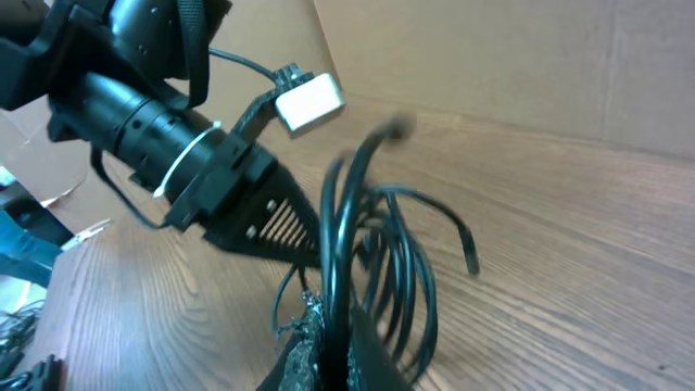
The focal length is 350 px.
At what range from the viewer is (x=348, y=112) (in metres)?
0.866

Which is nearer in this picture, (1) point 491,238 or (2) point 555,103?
(1) point 491,238

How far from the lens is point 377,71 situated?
0.808 metres

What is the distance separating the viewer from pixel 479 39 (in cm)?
54.0

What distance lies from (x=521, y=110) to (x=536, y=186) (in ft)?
0.524

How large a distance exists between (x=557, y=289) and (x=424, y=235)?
0.159 meters

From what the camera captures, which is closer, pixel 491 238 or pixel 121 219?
pixel 491 238

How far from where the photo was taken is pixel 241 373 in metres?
0.380

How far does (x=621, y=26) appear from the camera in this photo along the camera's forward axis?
1.256 feet

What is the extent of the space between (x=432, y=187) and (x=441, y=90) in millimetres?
246

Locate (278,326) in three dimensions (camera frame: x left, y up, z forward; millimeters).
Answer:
(77, -156, 413)

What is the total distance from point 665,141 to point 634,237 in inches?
5.94

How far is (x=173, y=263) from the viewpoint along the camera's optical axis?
605 millimetres

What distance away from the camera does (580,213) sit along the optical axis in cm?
38.8

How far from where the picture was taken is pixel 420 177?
21.46 inches

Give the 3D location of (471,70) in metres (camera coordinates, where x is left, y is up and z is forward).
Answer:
(-0.212, 0.206, 0.584)

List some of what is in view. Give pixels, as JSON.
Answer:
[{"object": "strands", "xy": [369, 251]}]

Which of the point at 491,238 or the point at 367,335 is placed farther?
the point at 491,238
